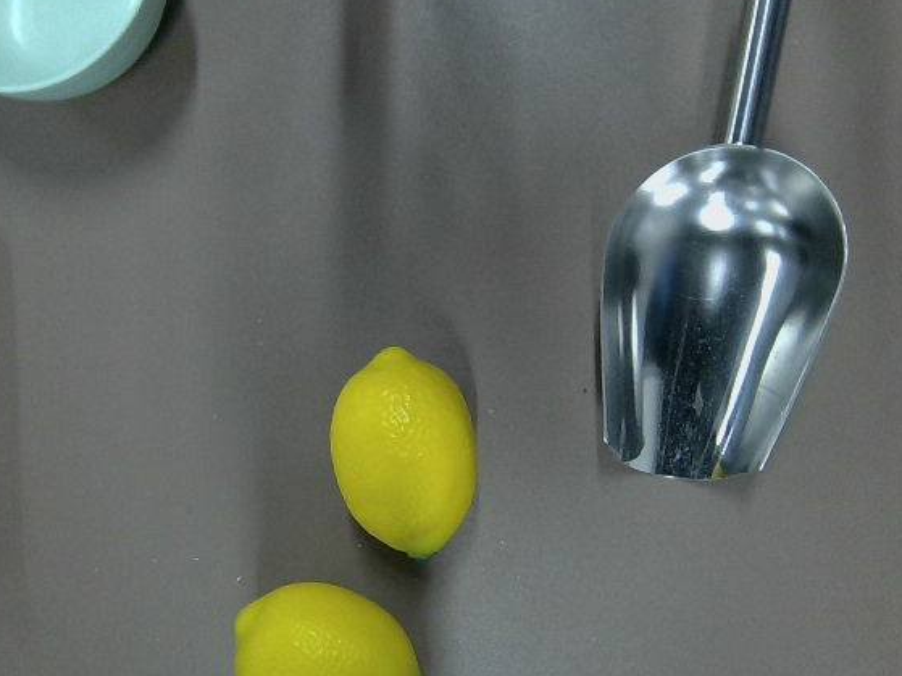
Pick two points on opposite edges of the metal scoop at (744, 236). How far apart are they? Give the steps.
True span ~ 9.1 cm
Edge pixels: (632, 196), (842, 272)
Apparent span = sqrt((842 - 632)**2 + (272 - 196)**2) = 223 px
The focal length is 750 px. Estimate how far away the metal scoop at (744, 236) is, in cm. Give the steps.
Distance = focal length * true span / apparent span = 750 * 9.1 / 223 = 30.6 cm
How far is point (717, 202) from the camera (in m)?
0.31
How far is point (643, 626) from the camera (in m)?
0.35
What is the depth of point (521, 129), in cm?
36.6
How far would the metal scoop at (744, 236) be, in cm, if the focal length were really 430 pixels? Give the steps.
Distance = focal length * true span / apparent span = 430 * 9.1 / 223 = 17.5 cm
